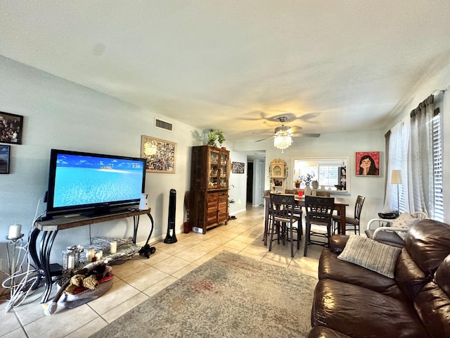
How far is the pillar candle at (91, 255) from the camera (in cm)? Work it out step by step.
Edges: (90, 247), (90, 262)
True span ≈ 17.2 cm
Span in the image = 262 − 247 = 15 px
Focal length ≈ 190 px
Depth = focal length × true span ÷ span in the image = 190 × 17.2 ÷ 15 = 217.9 cm
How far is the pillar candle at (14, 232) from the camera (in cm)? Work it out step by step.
Edges: (14, 224), (14, 239)
True span ≈ 15.0 cm
Span in the image = 239 − 224 = 15 px
Depth = focal length × true span ÷ span in the image = 190 × 15.0 ÷ 15 = 190.0 cm
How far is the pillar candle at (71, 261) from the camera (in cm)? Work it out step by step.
Edges: (71, 253), (71, 269)
True span ≈ 17.8 cm
Span in the image = 269 − 253 = 16 px
Depth = focal length × true span ÷ span in the image = 190 × 17.8 ÷ 16 = 211.4 cm
